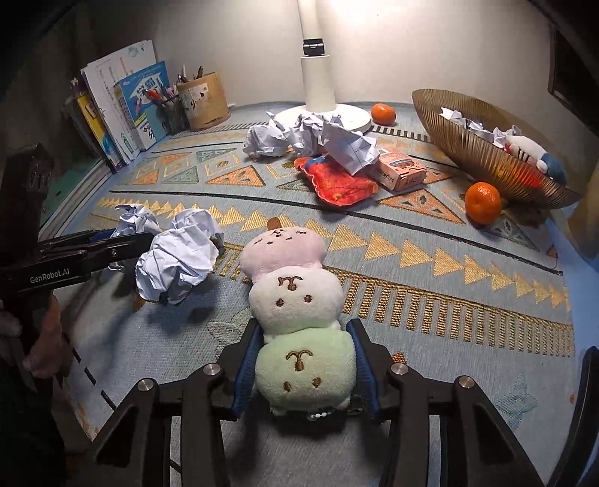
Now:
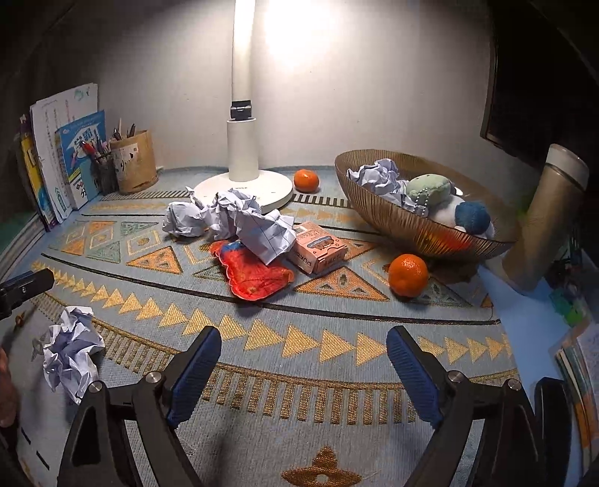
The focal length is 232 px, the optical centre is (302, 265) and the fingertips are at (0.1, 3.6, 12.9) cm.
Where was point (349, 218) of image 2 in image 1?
[426, 149]
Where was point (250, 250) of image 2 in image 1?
[336, 161]
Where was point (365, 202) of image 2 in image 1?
[445, 131]
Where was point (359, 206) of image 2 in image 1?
[439, 135]
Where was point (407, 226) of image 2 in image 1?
[486, 157]
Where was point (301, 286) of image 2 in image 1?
[384, 200]
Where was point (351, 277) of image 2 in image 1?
[430, 198]
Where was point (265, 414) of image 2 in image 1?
[344, 312]
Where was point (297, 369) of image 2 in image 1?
[379, 272]
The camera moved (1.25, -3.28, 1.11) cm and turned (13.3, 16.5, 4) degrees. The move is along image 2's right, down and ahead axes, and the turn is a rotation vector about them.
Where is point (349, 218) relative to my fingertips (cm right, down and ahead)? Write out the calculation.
In image 1: (426, 149)
Lens distortion: too large to triangulate
Depth by eye: about 30.5 cm
Right of the camera: about 6.4 cm
Down from the camera: about -6.4 cm
Offset = (right, down, depth) - fingertips = (6.4, -6.4, 30.5) - (0.1, 3.6, 12.9) = (6.3, -10.0, 17.6) cm
Between the fingers? no
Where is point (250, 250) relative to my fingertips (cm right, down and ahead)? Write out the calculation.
In image 1: (336, 161)
Lens distortion: too large to triangulate
Depth by eye: about 19.2 cm
Right of the camera = (x - centre x) * depth / focal length = (250 - 302) * 19.2 / 232 = -4.3 cm
Down from the camera = (y - centre y) * depth / focal length = (250 - 265) * 19.2 / 232 = -1.2 cm
Offset = (right, down, depth) - fingertips = (-4.3, -1.2, 19.2) - (0.1, 3.6, 12.9) = (-4.4, -4.8, 6.3) cm
Between the fingers? no
